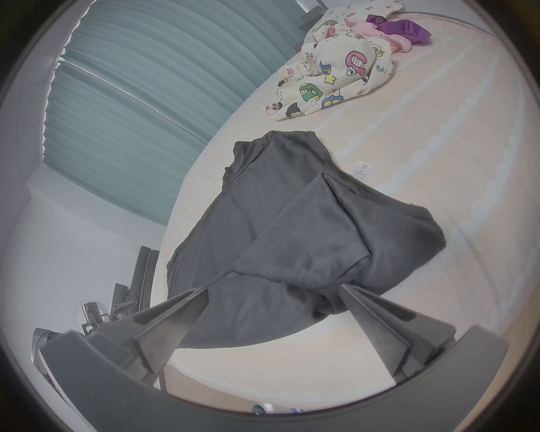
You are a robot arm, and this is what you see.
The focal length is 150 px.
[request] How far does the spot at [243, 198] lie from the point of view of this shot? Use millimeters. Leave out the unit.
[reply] 271
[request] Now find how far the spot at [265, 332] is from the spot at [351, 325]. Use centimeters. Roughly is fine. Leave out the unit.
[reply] 9
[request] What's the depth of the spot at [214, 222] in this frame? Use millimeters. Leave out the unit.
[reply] 320
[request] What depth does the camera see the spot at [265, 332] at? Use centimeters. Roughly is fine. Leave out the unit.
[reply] 13
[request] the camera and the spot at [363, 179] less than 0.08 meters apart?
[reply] no
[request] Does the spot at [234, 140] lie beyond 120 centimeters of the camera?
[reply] no
